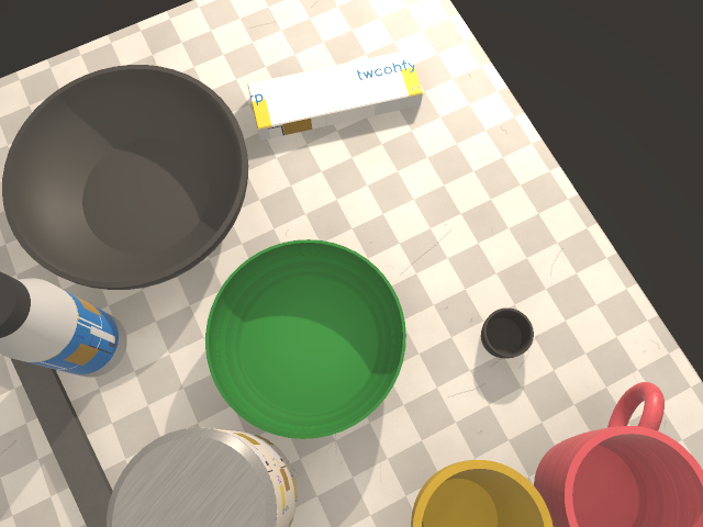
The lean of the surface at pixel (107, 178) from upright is 90 degrees.
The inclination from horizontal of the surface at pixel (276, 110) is 0 degrees.
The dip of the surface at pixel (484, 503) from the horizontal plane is 1 degree.
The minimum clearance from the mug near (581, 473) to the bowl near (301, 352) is 10 centimeters.
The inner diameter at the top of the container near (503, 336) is 3 centimeters.
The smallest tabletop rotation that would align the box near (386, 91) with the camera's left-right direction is 14 degrees.
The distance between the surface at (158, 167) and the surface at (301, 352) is 17 centimeters.
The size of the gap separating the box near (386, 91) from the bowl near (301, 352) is 9 centimeters.
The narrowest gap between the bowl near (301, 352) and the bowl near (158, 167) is 2 centimeters.
